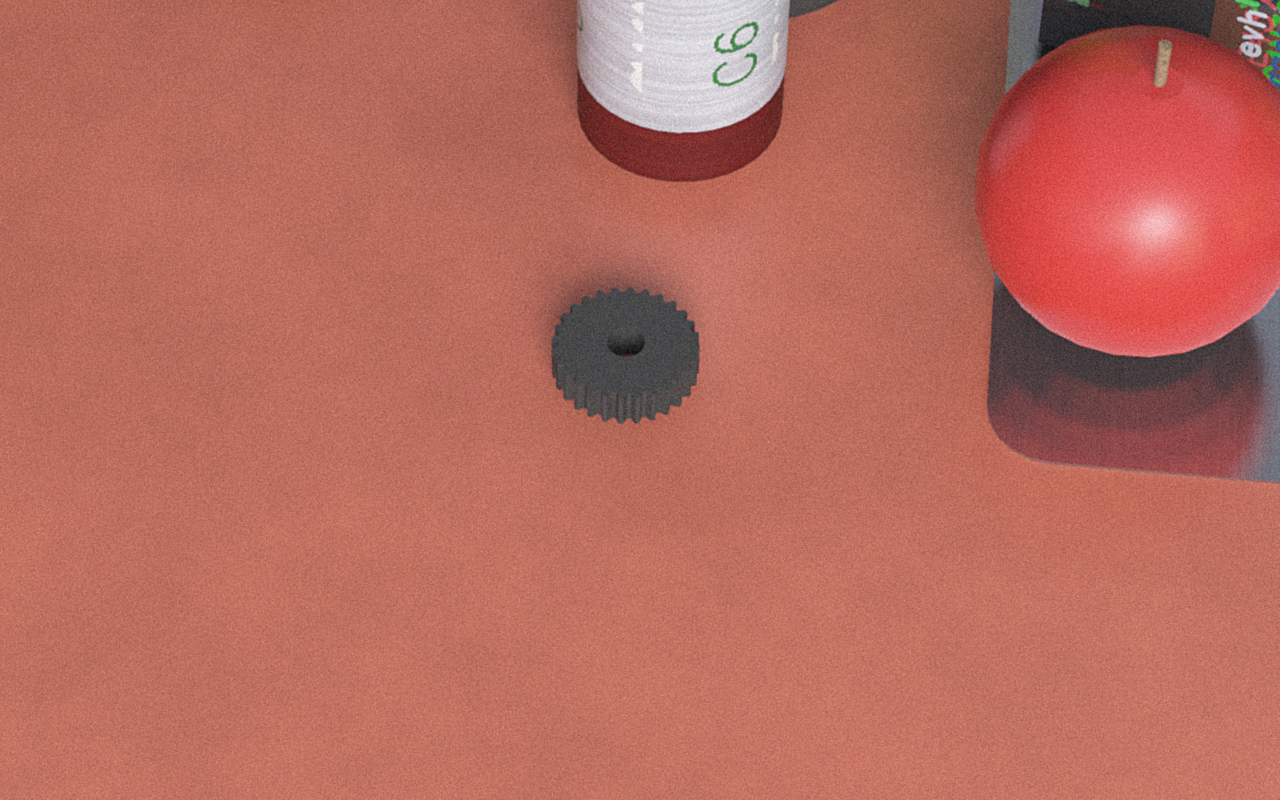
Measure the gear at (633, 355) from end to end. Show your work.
True size ≈ 2.9 cm
Endpoints: (552, 355), (699, 355)
Apparent size = 699 − 552 = 147 px
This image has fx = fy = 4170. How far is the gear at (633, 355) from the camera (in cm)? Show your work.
Distance from the camera = focal length × true size / apparent size = 4170 × 2.9 / 147 = 82.3 cm
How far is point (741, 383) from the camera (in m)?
0.830
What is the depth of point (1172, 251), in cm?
79.3
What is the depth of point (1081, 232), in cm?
79.6
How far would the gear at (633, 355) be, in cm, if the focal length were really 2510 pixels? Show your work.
Distance from the camera = focal length × true size / apparent size = 2510 × 2.9 / 147 = 49.5 cm
